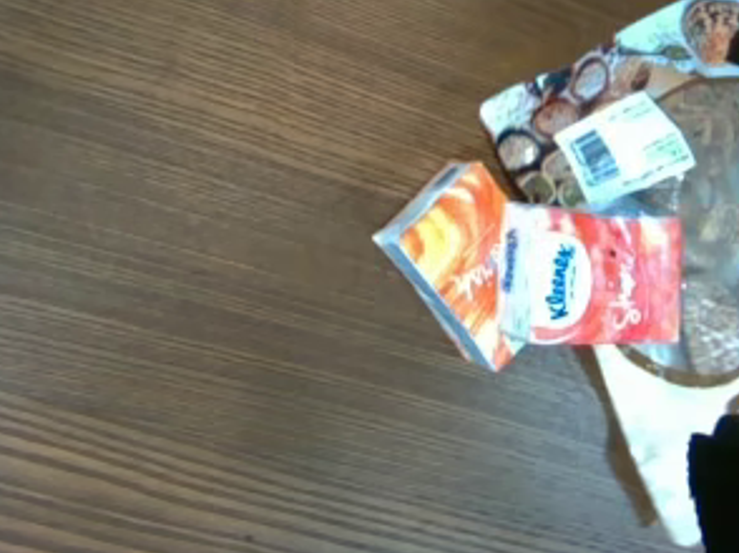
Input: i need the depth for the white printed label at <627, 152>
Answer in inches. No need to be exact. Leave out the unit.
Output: 14
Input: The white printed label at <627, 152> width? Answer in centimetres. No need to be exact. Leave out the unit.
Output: 5
